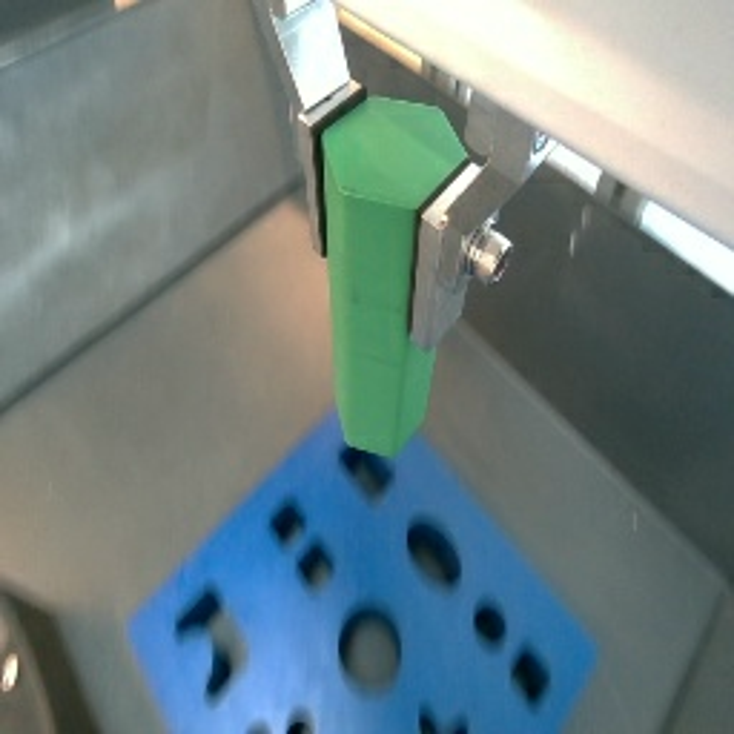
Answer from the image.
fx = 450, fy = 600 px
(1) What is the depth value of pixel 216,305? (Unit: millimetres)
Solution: 485 mm
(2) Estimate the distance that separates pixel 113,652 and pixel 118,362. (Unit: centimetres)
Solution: 21.0 cm
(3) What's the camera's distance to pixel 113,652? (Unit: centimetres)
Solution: 33.9 cm
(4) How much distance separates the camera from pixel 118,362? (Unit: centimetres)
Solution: 45.3 cm
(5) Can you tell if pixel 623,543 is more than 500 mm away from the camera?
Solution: no
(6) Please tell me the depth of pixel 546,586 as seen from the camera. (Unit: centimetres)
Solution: 31.0 cm
